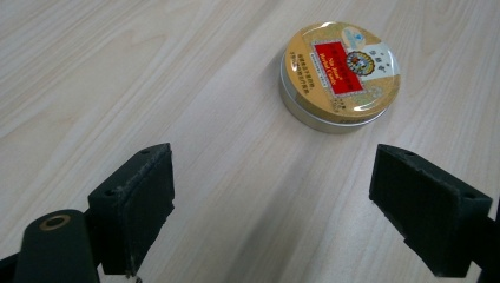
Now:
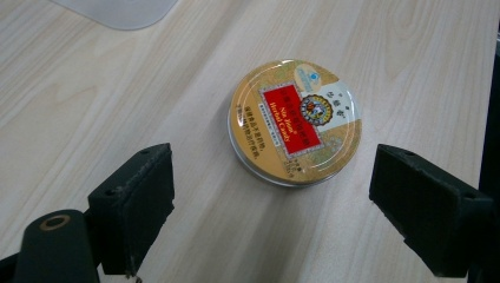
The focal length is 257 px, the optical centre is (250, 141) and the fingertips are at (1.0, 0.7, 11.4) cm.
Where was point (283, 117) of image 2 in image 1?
[331, 65]
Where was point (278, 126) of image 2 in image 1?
[326, 72]
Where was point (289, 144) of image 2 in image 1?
[335, 87]
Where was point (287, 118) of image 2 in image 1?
[334, 67]
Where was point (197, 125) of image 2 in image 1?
[250, 74]
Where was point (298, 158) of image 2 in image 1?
[343, 98]
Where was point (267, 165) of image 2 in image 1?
[315, 100]
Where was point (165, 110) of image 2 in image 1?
[223, 59]
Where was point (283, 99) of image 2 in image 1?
[331, 52]
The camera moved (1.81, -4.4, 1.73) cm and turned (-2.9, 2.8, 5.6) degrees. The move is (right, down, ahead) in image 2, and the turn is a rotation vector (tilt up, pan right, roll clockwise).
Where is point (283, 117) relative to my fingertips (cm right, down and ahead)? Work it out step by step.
Match in image 1: (331, 65)
Lens distortion: small
Without the rotation = (331, 65) rotated by (2.9, -2.8, -5.6) degrees = (310, 45)
Shift in y = 45 - 117 = -72 px
Pixels from centre = 45 - 141 = -96 px
Depth = (focal length · move down - pixels from centre · move ahead) / shift = (257 · (-4.4) - (-96) · 1.73) / (-72) = (-1130.8 - (-166.08)) / (-72) = -964.72 / (-72) = 13.4 cm
Right of the camera = (x - centre x) · depth / focal length = (283 - 250) · 13.4 / 257 = 1.7 cm
Down from the camera = (y - centre y) · depth / focal length = (117 - 141) · 13.4 / 257 = -1.3 cm
Offset = (right, down, depth) - fingertips = (1.7, -1.3, 13.4) - (1.0, 0.7, 11.4) = (0.7, -2.0, 2.0) cm
Between the fingers? no
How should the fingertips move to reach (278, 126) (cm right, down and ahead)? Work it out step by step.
Match in image 1: (326, 72)
Lens distortion: small
Without the rotation = (326, 72) rotated by (2.9, -2.8, -5.6) degrees = (306, 52)
Shift in y = 52 - 126 = -74 px
Pixels from centre = 52 - 141 = -89 px
Depth = (focal length · move down - pixels from centre · move ahead) / shift = (257 · (-4.4) - (-89) · 1.73) / (-74) = (-1130.8 - (-153.97)) / (-74) = -976.83 / (-74) = 13.2 cm
Right of the camera = (x - centre x) · depth / focal length = (278 - 250) · 13.2 / 257 = 1.4 cm
Down from the camera = (y - centre y) · depth / focal length = (126 - 141) · 13.2 / 257 = -0.8 cm
Offset = (right, down, depth) - fingertips = (1.4, -0.8, 13.2) - (1.0, 0.7, 11.4) = (0.4, -1.5, 1.8) cm
Between the fingers? no
